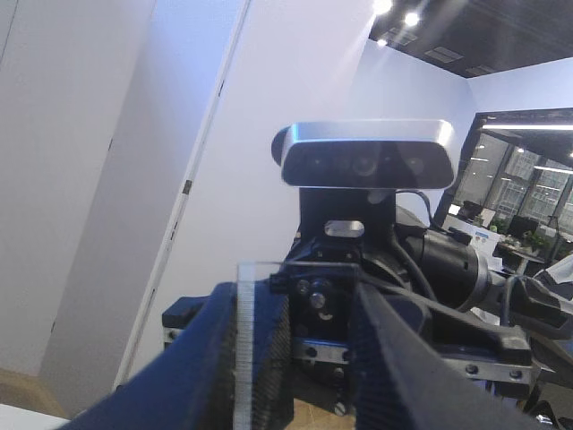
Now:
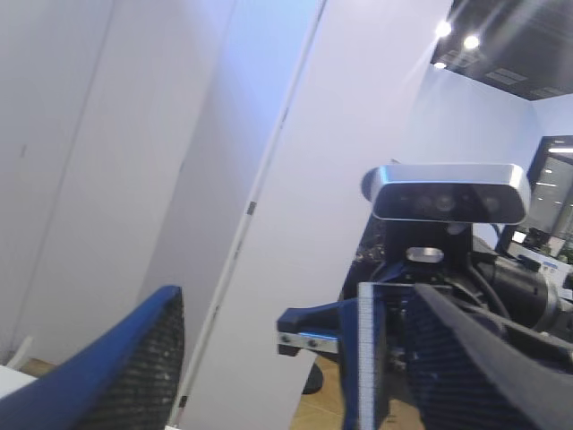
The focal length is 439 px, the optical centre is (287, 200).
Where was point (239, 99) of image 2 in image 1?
[171, 70]
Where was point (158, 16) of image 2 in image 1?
out of view
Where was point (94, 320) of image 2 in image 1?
[18, 310]
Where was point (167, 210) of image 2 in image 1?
[96, 190]
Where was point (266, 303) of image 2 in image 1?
[206, 285]
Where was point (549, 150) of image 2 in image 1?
[482, 126]
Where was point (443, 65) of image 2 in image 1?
[385, 43]
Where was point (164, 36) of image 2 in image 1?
out of view
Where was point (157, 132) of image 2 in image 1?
[81, 105]
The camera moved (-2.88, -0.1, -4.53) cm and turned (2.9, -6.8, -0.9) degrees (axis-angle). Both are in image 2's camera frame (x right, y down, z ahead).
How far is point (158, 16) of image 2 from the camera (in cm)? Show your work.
Match in image 1: out of view, so can't triangulate
Depth by eye ≈ 156.3 cm
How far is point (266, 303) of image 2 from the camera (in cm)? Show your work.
Match in image 1: (206, 285)
Lens distortion: small
Corrected for the turn = (206, 285) rotated by (-2.9, 6.8, 0.9) degrees = (257, 306)
Parallax in x = 257 − 266 = -9 px, too small to triangulate
Depth by eye ≈ 149.8 cm
